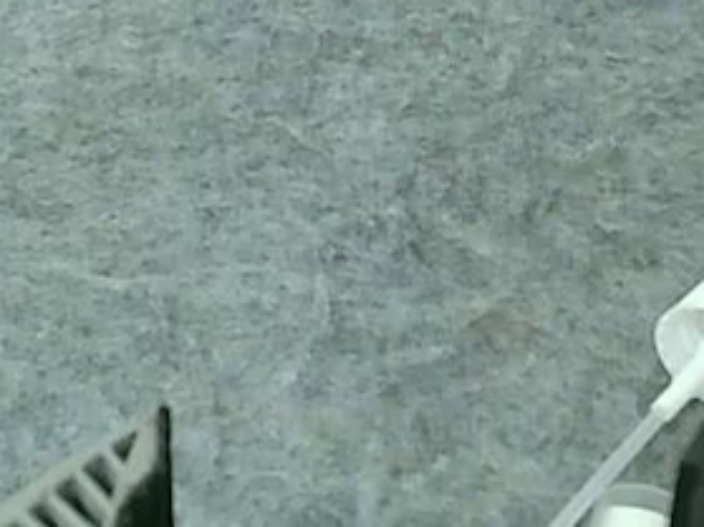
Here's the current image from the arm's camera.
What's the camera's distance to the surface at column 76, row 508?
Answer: 0.106 meters from the camera.
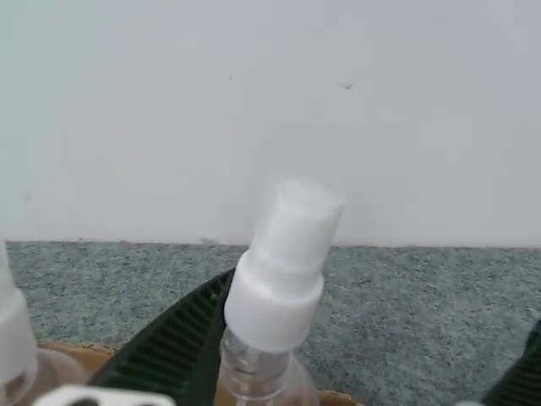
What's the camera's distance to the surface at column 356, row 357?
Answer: 0.231 meters from the camera.
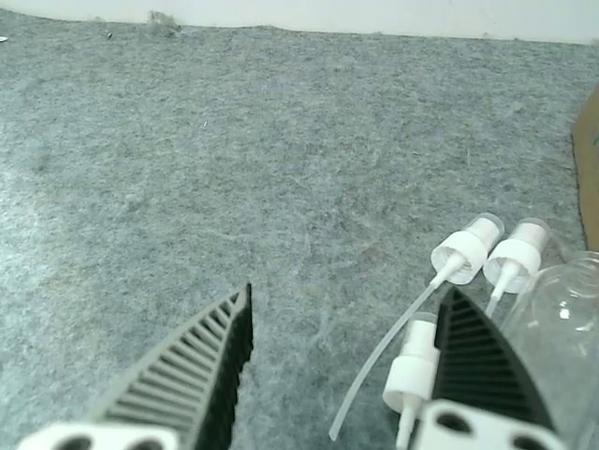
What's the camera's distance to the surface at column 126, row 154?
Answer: 0.252 meters from the camera.
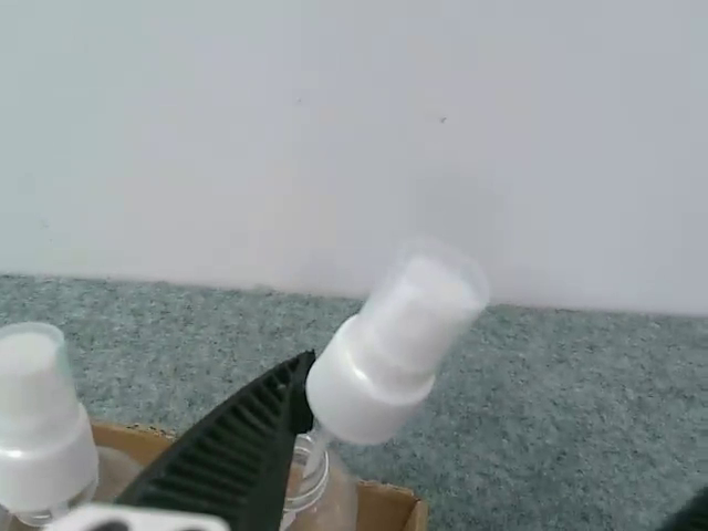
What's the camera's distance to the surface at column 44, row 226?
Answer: 0.327 meters from the camera.
